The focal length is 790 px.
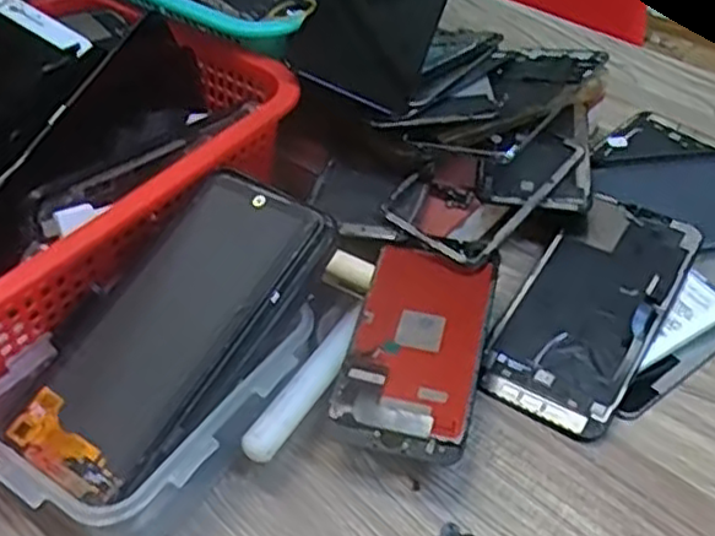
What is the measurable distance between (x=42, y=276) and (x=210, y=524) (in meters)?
0.130

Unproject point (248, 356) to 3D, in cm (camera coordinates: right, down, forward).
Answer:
(-4.7, 3.8, 34.6)

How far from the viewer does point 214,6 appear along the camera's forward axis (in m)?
0.465

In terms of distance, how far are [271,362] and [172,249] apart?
74mm

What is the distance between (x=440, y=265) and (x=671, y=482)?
0.151m

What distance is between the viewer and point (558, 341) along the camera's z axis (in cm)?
41.3

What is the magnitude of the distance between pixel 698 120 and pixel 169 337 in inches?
16.47

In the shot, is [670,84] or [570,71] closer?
[570,71]

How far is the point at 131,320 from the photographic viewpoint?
36.0cm

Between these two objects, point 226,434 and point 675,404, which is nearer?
point 226,434

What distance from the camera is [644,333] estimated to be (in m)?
0.405

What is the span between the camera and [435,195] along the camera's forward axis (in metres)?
0.456

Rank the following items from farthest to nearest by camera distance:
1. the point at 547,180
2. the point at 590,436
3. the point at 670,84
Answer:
the point at 670,84, the point at 547,180, the point at 590,436

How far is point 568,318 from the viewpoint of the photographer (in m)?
0.422

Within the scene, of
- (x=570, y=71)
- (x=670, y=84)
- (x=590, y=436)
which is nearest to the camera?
(x=590, y=436)

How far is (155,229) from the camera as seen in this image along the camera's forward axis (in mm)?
398

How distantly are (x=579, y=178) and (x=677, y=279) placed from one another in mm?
82

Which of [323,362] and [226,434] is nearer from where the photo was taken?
[226,434]

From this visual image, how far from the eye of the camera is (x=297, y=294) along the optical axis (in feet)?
1.189

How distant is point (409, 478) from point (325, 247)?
114 millimetres

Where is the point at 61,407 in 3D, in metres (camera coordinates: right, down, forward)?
(-0.125, 0.059, 0.343)

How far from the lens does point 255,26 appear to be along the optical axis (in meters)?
0.456

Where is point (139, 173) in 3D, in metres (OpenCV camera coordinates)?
(-0.108, -0.047, 0.396)
